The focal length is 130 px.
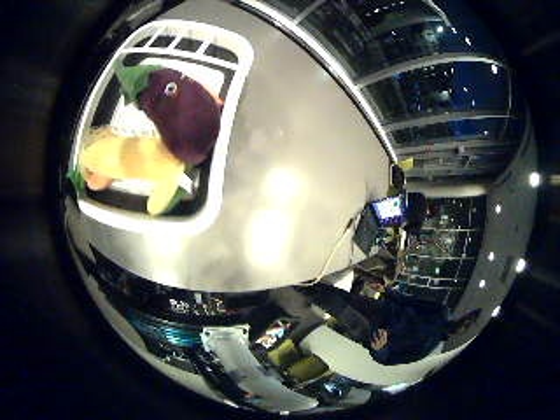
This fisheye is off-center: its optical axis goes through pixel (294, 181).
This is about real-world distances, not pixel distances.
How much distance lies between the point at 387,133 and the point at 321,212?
3.25 metres

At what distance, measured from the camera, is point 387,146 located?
2.52m

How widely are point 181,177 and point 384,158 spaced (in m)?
1.35

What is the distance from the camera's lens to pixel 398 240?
8.863ft

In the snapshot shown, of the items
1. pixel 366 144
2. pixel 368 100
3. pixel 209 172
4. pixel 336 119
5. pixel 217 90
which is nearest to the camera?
pixel 209 172

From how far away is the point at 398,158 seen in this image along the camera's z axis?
332.5 cm

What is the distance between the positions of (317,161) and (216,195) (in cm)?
37.6

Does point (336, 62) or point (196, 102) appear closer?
point (196, 102)

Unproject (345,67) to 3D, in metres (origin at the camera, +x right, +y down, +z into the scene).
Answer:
(0.728, -1.621, 1.552)

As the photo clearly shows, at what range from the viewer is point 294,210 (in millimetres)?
405

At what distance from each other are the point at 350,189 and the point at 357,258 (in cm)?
47.0

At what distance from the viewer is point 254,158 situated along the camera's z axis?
12.98 inches

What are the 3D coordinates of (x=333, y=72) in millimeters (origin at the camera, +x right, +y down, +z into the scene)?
(457, -1296, 1366)

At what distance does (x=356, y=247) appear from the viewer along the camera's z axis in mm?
679

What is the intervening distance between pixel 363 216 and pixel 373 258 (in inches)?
47.55

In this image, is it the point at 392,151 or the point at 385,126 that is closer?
the point at 385,126

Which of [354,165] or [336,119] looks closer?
[336,119]

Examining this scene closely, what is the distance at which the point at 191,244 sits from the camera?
0.717 ft

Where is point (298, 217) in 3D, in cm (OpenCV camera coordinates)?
(0.4, 13.8, 41.4)

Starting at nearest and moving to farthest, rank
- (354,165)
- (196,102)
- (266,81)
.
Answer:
(196,102), (266,81), (354,165)

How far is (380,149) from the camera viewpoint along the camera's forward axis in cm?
101.5

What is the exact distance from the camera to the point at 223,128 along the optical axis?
17.2 centimetres

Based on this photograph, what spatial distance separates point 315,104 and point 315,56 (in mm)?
1304
